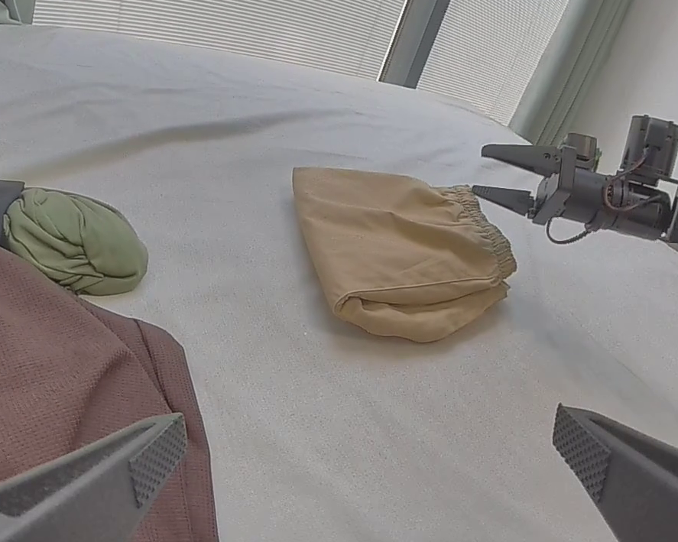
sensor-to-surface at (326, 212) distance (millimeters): 423
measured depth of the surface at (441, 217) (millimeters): 476
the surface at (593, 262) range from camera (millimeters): 646
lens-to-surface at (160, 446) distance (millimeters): 87
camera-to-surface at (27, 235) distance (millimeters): 265
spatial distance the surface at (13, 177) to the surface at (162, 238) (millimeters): 186
